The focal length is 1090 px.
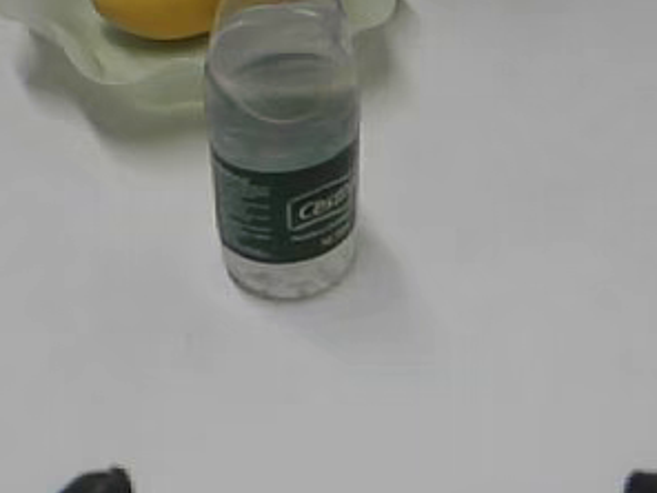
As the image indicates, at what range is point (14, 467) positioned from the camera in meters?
0.40

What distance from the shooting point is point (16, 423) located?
41.0cm

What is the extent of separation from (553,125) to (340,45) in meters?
0.19

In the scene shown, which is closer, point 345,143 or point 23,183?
point 345,143

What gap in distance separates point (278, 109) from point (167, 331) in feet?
0.37

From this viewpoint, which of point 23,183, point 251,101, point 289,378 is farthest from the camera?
point 23,183

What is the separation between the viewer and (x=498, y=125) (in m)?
0.53

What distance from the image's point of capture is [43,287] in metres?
0.46

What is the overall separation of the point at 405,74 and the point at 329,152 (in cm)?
17.6

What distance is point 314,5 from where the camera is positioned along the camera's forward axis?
0.37 metres

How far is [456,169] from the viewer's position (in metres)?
0.51

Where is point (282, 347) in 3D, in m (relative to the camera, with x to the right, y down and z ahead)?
(-0.018, 0.040, 0.436)

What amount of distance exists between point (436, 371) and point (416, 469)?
0.05m

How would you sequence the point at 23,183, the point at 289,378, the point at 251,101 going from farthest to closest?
1. the point at 23,183
2. the point at 289,378
3. the point at 251,101

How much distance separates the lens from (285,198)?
16.01 inches

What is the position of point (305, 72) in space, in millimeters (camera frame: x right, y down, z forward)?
(-8, -60, 374)

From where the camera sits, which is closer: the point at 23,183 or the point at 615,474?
the point at 615,474

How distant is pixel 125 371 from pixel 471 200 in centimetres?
17.5

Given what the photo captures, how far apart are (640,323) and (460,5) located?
0.776ft

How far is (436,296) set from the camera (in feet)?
1.49

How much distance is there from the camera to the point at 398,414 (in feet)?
1.35

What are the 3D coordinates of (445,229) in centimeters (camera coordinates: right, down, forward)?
(5.2, -0.7, 48.3)
